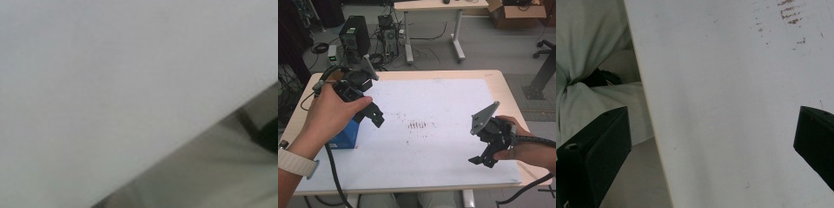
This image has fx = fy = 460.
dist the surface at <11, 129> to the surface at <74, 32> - 8.8 centimeters
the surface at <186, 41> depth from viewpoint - 34.6 centimeters
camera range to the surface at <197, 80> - 35.3 centimeters
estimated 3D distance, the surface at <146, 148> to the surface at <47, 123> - 7.8 centimeters
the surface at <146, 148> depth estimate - 36.0 centimeters
